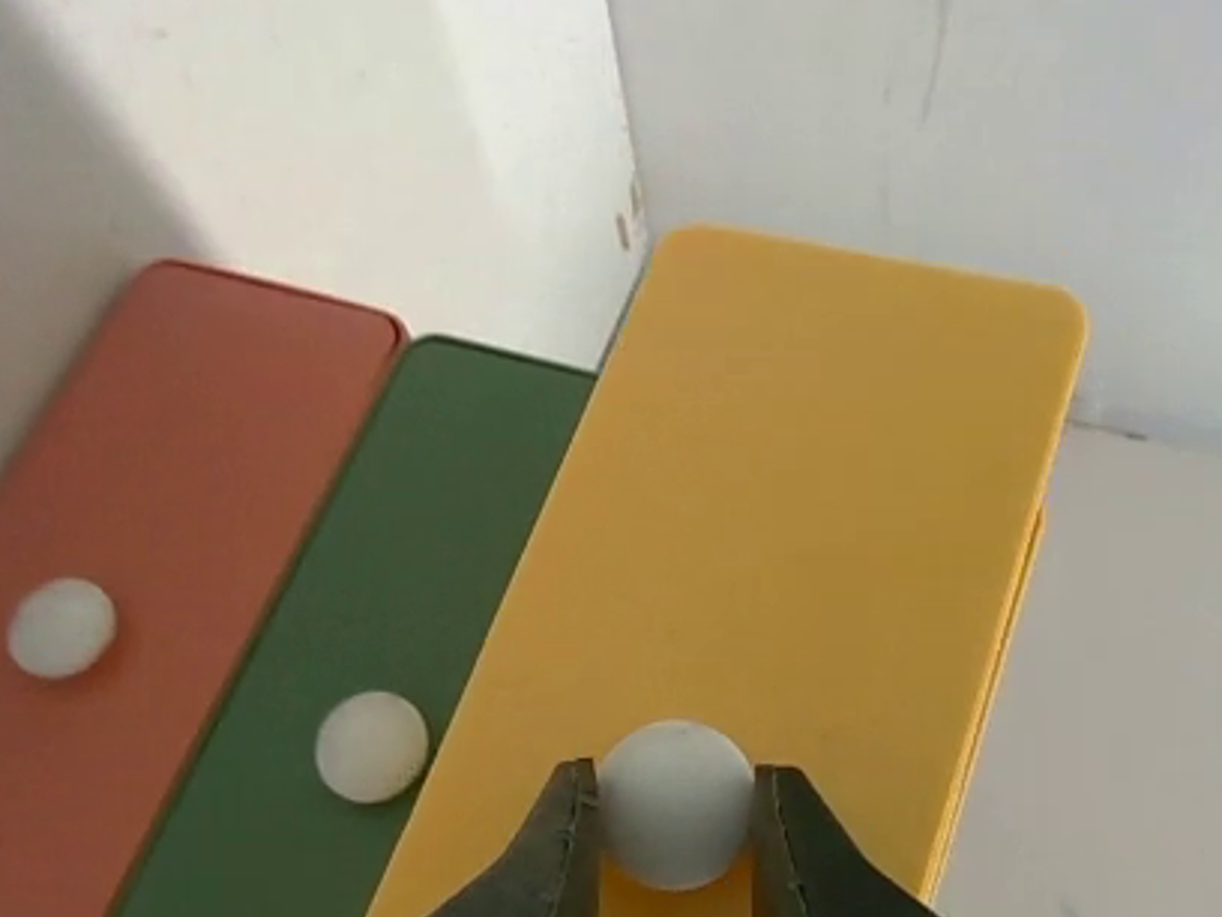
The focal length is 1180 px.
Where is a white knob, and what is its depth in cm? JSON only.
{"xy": [61, 633], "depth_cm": 23.7}
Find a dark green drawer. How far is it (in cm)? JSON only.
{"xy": [253, 888], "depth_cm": 22.2}
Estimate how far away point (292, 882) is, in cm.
22.1
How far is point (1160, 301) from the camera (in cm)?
57.1
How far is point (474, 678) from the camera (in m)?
0.168
